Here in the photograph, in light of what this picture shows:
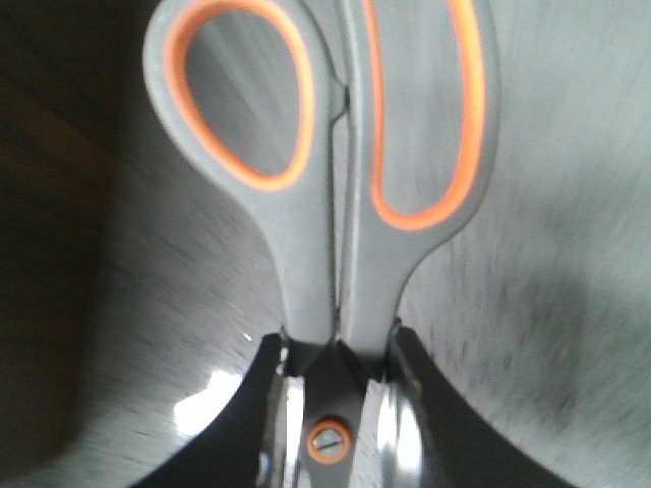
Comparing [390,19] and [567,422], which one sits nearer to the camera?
[567,422]

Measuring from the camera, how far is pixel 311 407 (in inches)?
4.57

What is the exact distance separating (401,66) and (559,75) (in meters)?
0.079

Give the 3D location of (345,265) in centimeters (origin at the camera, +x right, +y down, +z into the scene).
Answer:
(0.4, 0.8, 11.7)

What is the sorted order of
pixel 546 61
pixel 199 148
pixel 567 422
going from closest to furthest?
pixel 199 148
pixel 567 422
pixel 546 61

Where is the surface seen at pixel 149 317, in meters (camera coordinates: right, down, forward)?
(-0.094, 0.044, 0.262)

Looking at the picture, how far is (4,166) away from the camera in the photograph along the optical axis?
0.193 metres

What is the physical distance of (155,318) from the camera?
261mm

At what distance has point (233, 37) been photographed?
27.9cm

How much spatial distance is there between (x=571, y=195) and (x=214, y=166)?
7.80 inches

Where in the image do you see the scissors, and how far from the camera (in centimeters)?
(331,174), 11.4 centimeters

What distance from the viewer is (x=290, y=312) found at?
0.376 ft

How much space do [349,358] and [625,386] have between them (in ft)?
0.582

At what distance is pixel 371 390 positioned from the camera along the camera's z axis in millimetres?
89

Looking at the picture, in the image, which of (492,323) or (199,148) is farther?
(492,323)

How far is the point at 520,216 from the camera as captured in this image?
9.68 inches

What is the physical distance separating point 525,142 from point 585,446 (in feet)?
0.476

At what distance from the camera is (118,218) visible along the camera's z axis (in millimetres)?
270
